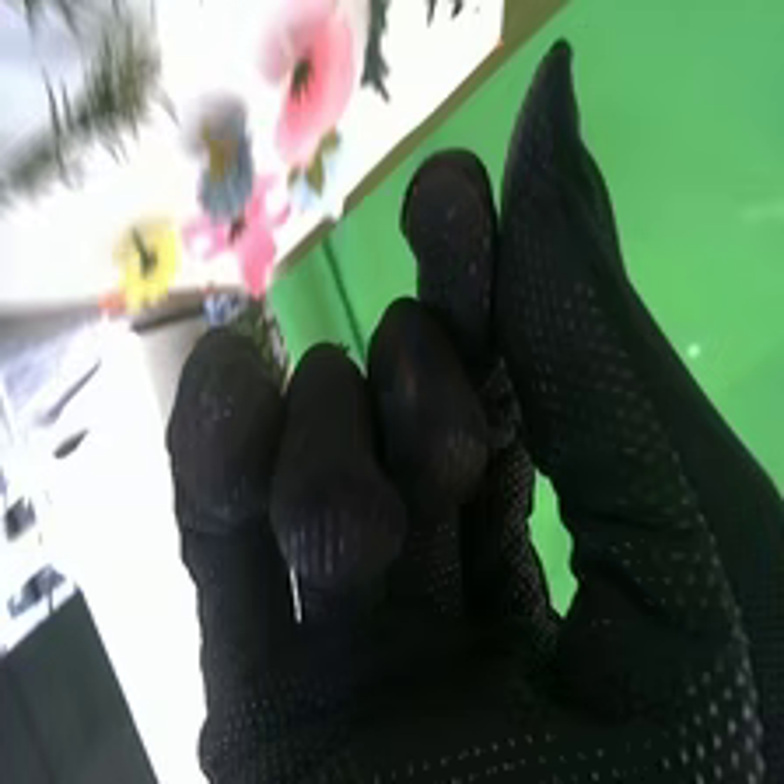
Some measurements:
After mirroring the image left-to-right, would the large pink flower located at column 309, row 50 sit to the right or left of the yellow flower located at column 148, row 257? left
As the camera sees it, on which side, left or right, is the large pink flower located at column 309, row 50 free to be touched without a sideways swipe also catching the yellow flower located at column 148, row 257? right
